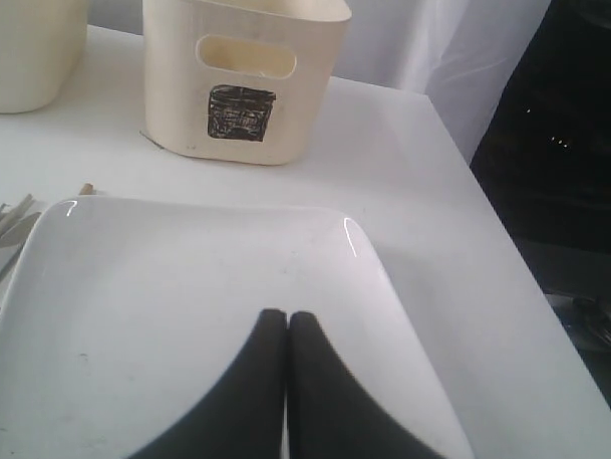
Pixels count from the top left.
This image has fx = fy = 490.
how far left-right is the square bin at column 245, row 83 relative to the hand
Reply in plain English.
3.3 cm left.
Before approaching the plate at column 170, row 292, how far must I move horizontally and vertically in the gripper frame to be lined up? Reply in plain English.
In the gripper's own frame, pointing the fingers straight at the plate at column 170, row 292 calls for a shift of 7.8 cm left and 9.7 cm down.
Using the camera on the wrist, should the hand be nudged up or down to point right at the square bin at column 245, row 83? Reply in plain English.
Shift up, then it points at the square bin at column 245, row 83.
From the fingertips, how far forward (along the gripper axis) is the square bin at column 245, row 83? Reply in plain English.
Roughly 33.1 cm ahead of the tips.
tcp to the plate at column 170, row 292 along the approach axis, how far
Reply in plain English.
I'd say 19.7 cm.
